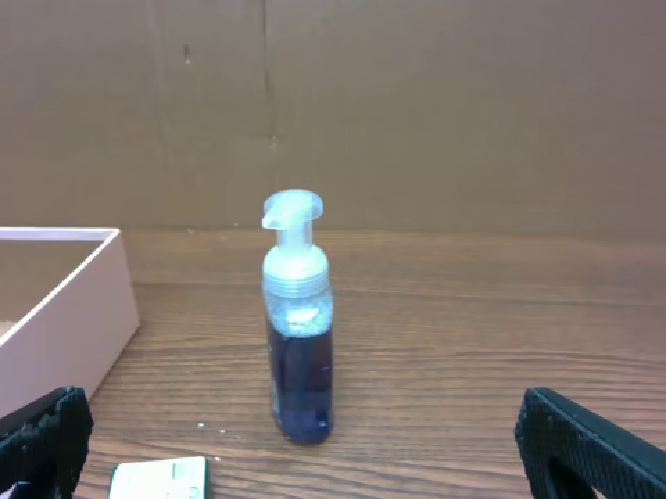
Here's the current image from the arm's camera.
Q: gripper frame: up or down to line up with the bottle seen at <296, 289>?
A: down
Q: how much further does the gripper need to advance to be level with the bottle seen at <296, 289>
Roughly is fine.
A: 15 cm
